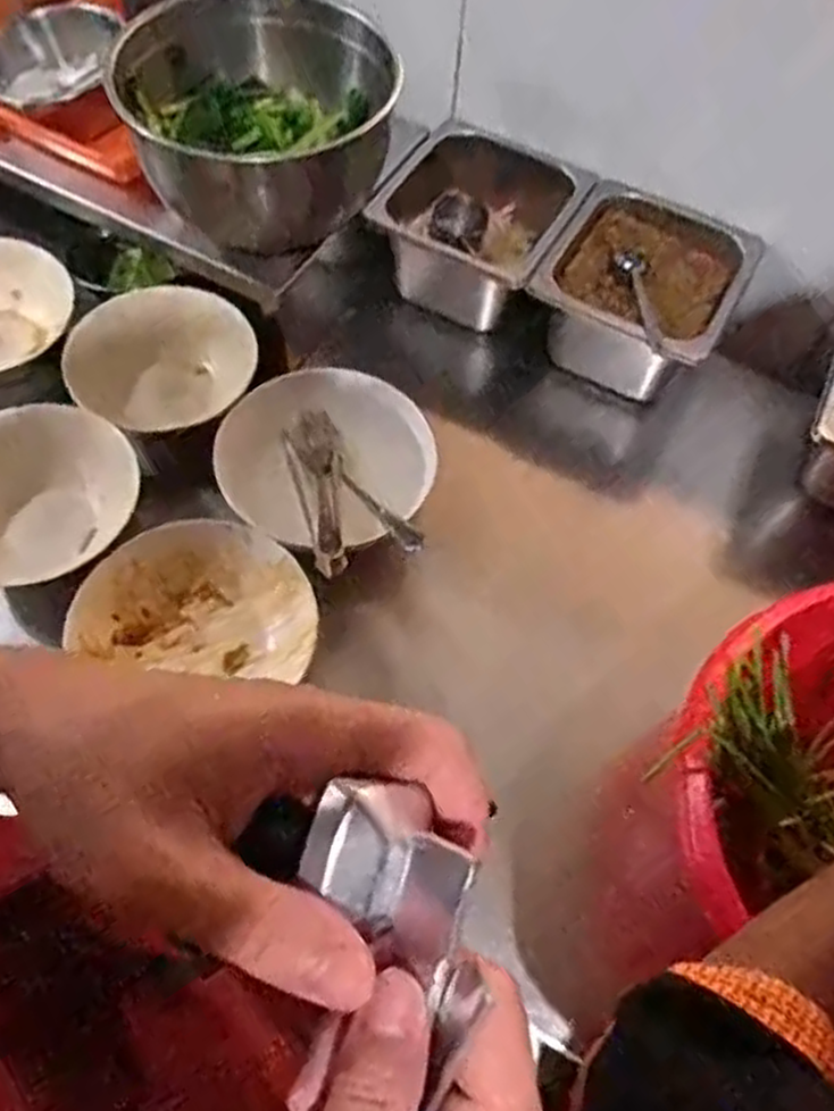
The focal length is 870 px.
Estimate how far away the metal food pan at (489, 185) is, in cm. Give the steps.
Endpoints: (521, 144), (410, 303)
Physical size ≈ 18.6 cm
Size in the image = √((521 − 410)² + (303 − 144)²) = 194 px
Distance = focal length × physical size ÷ size in the image = 870 × 18.6 ÷ 194 = 83.4 cm
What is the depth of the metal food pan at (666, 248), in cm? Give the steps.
Endpoints: (675, 202), (586, 382)
Physical size ≈ 18.1 cm
Size in the image = √((675 − 586)² + (382 − 202)²) = 201 px
Distance = focal length × physical size ÷ size in the image = 870 × 18.1 ÷ 201 = 78.3 cm
